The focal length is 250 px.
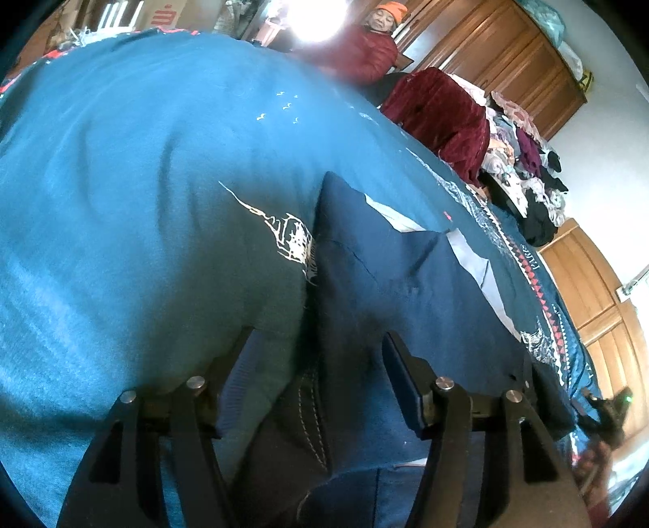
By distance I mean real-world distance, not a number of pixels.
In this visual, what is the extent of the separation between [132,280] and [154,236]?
0.024m

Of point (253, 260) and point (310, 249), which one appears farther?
point (310, 249)

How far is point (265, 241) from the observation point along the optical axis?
14.1cm

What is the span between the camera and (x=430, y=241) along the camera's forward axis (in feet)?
0.797

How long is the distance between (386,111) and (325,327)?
4.512 feet

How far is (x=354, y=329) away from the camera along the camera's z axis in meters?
0.136

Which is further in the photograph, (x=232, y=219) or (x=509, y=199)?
(x=509, y=199)

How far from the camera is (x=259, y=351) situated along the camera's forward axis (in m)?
0.103

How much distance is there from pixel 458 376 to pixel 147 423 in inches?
7.89

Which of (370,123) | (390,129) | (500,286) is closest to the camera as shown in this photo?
(500,286)

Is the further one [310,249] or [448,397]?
[310,249]

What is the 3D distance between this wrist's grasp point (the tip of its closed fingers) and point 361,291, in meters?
0.042

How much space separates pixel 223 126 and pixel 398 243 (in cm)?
18.4

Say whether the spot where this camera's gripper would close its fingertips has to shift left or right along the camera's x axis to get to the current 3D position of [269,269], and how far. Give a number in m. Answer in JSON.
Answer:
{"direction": "left", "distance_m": 0.029}

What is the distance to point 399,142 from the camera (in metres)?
0.587

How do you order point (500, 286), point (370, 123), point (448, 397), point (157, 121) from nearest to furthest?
1. point (448, 397)
2. point (157, 121)
3. point (500, 286)
4. point (370, 123)

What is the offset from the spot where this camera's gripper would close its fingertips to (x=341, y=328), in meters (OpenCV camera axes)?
(0.010, -0.004, 0.002)

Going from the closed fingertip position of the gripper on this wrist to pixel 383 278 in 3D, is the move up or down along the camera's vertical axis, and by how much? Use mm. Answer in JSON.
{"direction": "up", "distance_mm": 30}

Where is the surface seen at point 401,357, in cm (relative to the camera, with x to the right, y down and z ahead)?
(3.2, 3.4, 9.3)

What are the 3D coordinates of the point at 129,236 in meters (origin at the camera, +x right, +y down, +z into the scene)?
(-0.083, -0.015, 0.082)

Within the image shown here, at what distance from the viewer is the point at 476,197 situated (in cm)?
99.2

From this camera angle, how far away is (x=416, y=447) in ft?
0.352

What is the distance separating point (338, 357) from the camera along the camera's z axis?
0.121 meters

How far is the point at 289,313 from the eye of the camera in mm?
126

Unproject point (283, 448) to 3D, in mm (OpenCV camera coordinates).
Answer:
(-16, 74, 85)

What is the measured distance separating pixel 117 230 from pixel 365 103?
915mm

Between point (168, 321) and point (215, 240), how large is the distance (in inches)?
1.95
